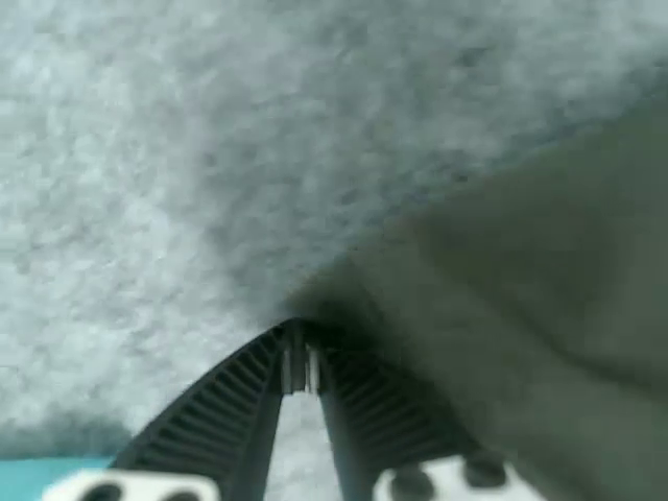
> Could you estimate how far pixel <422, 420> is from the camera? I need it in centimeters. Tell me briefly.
Somewhere near 9.4 cm.
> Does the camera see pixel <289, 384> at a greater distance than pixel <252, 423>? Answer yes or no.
yes
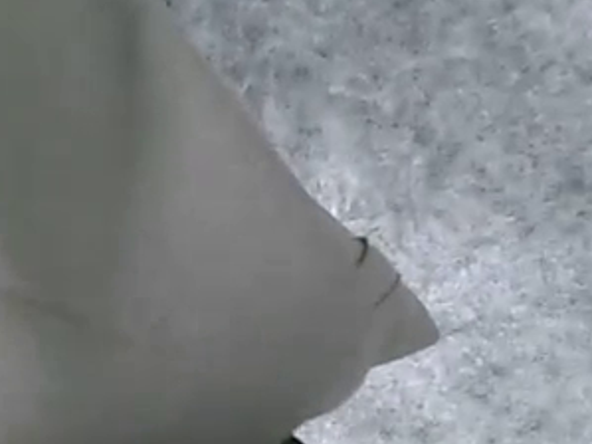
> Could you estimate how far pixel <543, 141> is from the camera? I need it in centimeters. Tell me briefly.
Somewhere near 19.8 cm.
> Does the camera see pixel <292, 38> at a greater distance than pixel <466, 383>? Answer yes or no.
no
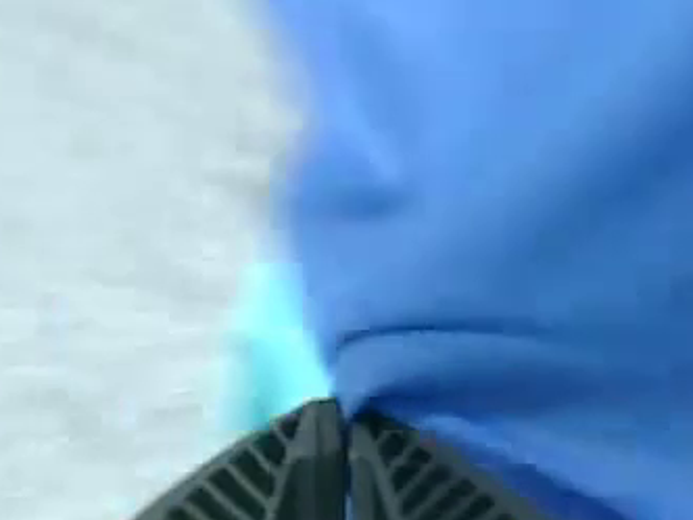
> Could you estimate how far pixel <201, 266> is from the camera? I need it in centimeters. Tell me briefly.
Somewhere near 26.8 cm.
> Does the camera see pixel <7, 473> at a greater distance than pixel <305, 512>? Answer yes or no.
yes
